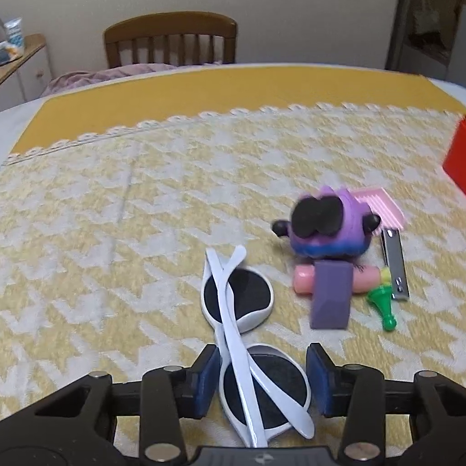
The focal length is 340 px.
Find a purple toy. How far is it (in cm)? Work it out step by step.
Pixel: (330, 225)
Edge pixels: (299, 198), (358, 255)
Size in pixels = √((358 − 299)² + (255 − 198)²) = 82 px
Physical size ≈ 4.7 cm
Depth = focal length × physical size / size in pixels = 340 × 4.7 / 82 = 19.5 cm
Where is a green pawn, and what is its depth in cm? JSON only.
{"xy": [380, 297], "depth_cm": 19.5}
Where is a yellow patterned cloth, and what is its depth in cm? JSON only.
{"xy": [77, 272], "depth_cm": 20.9}
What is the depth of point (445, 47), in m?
2.132
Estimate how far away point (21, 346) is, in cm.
17.0
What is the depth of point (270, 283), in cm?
21.1
